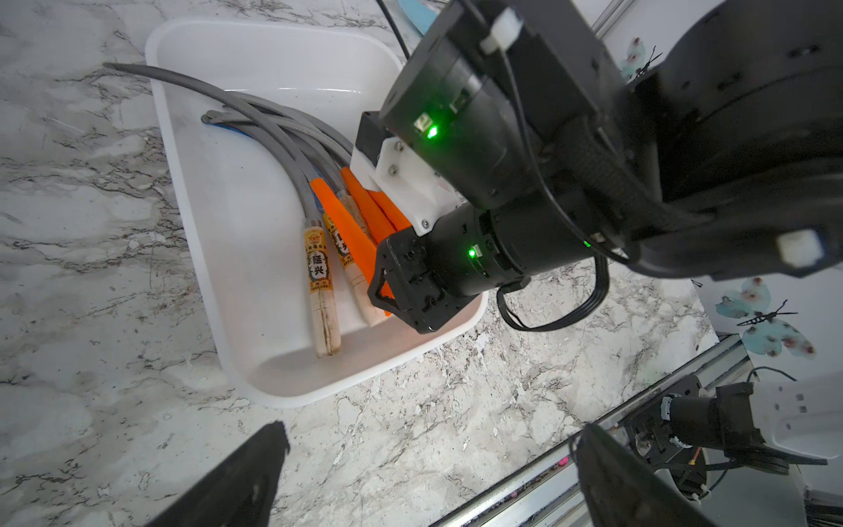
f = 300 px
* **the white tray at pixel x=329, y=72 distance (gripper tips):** 0.417 metres
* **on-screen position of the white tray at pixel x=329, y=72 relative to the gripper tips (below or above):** above
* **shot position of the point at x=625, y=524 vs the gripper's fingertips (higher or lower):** lower
